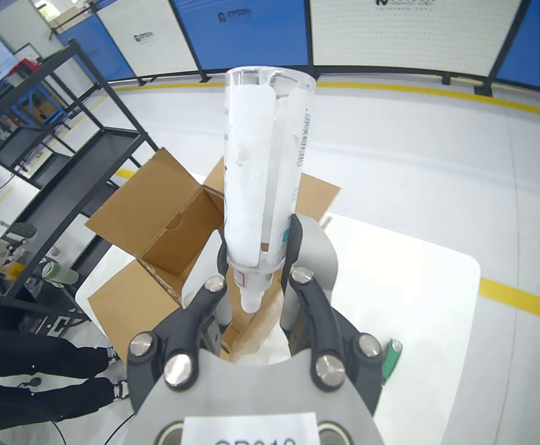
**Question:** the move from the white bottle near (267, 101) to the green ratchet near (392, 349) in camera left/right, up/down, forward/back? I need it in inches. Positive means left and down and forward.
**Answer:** (-9.6, +11.3, +11.5)

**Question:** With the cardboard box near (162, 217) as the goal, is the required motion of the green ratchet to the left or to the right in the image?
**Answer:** left

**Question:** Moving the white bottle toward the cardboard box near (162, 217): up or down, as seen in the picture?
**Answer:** down

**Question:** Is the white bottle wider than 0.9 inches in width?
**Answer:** Yes

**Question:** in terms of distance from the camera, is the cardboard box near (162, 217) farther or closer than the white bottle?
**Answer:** farther

